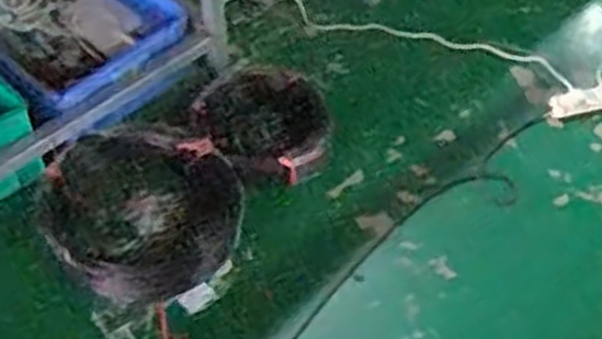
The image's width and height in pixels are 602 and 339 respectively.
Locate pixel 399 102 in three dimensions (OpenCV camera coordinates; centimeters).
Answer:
(24.7, -16.7, 213.7)

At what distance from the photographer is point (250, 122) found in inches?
80.08

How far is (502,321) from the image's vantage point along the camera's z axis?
176.9 centimetres

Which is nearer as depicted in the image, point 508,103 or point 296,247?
point 296,247

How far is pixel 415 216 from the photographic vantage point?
192.5 cm

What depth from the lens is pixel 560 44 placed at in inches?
90.69

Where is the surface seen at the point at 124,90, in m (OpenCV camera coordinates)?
(-0.406, -0.182, 2.002)

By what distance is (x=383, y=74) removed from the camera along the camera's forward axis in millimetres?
2226

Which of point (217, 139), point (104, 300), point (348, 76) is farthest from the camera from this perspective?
point (348, 76)

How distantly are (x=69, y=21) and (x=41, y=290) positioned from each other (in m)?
0.80

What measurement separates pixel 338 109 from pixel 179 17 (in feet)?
1.47

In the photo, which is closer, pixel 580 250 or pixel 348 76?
pixel 580 250

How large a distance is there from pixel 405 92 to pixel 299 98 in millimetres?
286

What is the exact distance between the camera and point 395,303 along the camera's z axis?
1.79 meters

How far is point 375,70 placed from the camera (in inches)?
87.89

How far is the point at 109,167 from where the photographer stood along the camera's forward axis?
6.356ft

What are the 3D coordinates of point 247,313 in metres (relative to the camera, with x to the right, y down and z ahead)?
(-0.109, 0.292, 1.759)

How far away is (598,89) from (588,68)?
0.399 ft

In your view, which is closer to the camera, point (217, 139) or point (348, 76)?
point (217, 139)

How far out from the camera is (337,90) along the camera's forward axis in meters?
2.18

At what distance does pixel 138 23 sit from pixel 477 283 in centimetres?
108.7

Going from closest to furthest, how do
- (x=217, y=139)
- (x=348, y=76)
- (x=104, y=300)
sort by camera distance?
1. (x=104, y=300)
2. (x=217, y=139)
3. (x=348, y=76)

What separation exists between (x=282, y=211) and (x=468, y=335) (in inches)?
19.24
